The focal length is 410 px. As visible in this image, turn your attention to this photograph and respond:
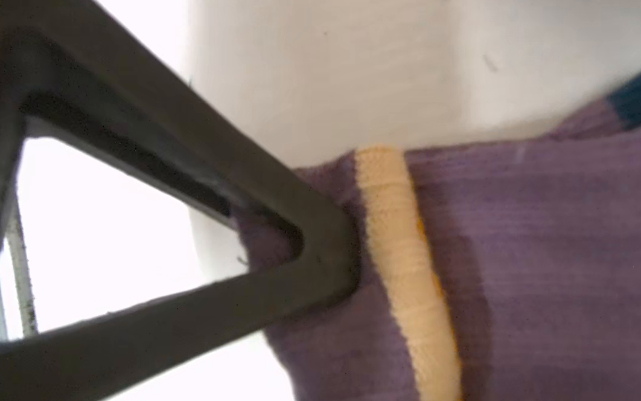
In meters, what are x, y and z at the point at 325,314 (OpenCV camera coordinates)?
(0.002, 0.022, 0.083)

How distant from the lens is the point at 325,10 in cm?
11.2

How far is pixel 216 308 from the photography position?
0.07 metres

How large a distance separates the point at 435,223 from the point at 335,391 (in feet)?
0.13

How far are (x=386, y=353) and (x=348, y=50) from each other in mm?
72

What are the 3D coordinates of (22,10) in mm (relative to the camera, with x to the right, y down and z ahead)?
(-35, -21, 56)

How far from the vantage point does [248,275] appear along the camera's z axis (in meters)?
0.07

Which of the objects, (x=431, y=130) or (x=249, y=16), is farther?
(x=249, y=16)

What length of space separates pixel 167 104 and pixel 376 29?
59mm

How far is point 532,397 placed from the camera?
8.0 cm

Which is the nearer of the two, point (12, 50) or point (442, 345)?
point (12, 50)

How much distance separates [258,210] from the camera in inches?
3.22

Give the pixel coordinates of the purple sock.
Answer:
(637, 279)

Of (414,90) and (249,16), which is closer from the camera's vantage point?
(414,90)

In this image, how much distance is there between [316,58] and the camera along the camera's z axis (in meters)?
0.11

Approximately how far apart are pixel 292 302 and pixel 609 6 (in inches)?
3.30

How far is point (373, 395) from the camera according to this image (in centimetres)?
7.4

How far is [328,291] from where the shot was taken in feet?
0.27
